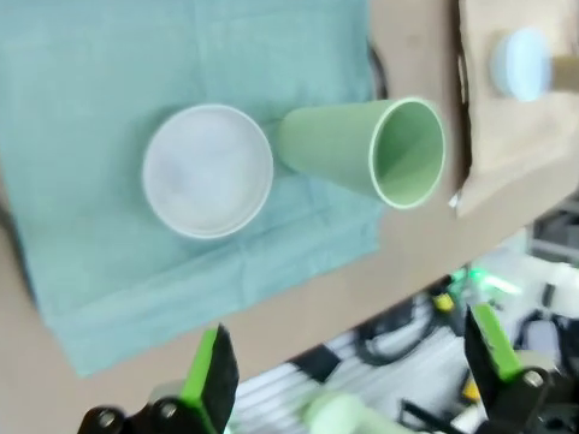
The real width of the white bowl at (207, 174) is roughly 121 mm.
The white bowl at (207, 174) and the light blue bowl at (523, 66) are 513 mm apart.
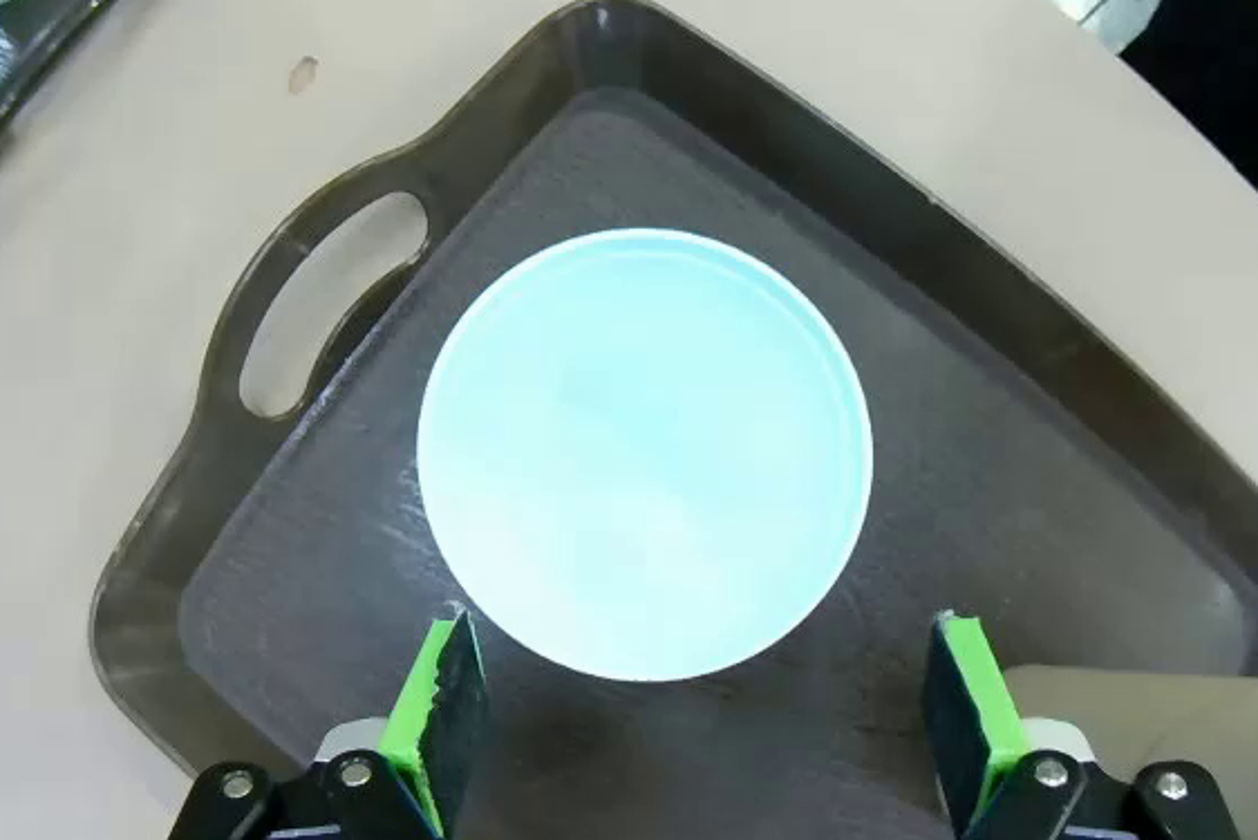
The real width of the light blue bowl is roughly 112 mm.
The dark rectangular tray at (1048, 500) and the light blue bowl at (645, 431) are 152 mm apart.
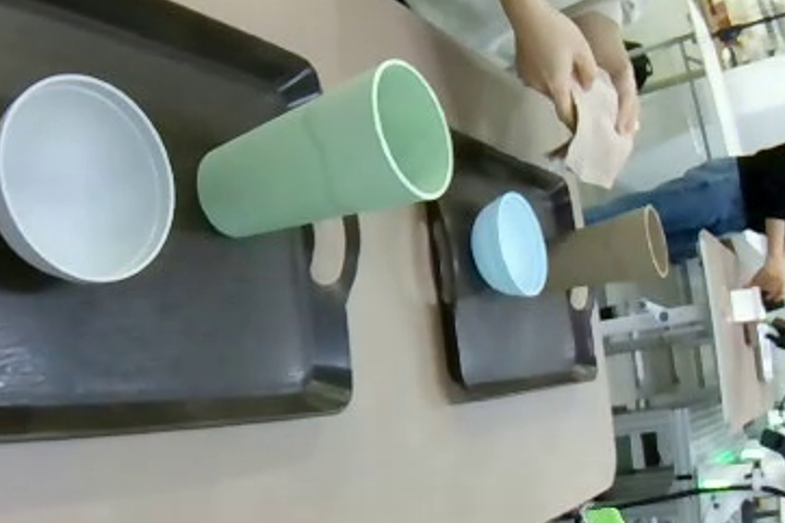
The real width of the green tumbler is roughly 76 mm.
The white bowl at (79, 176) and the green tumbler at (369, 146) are 178 mm apart.
